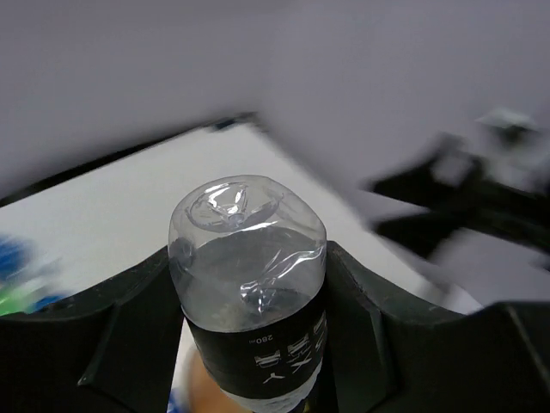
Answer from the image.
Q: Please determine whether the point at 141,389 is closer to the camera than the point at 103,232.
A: Yes
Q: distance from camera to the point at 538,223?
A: 36.1 centimeters
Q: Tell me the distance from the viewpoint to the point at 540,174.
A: 34.2 centimeters
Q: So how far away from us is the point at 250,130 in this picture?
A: 102.0 centimeters
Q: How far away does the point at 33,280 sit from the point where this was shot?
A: 53.6 centimeters
